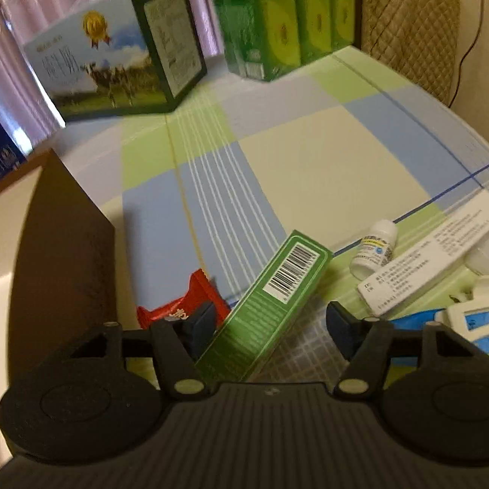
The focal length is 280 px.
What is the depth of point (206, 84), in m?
0.390
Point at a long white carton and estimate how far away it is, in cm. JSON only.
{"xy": [433, 260], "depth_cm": 15.9}
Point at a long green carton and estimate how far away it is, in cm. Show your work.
Location: (272, 312)
Edge pixels: (242, 297), (288, 330)
Apparent size = √((288 - 242)² + (330 - 297)²) = 57 px
True size ≈ 3.1 cm
Depth = focal length · true size / apparent size = 280 · 3.1 / 57 = 15.2 cm
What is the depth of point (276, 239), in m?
0.237
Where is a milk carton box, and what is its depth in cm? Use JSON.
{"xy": [114, 64], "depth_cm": 28.3}
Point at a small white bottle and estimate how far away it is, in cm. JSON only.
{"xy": [375, 254], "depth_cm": 19.4}
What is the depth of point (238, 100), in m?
0.352
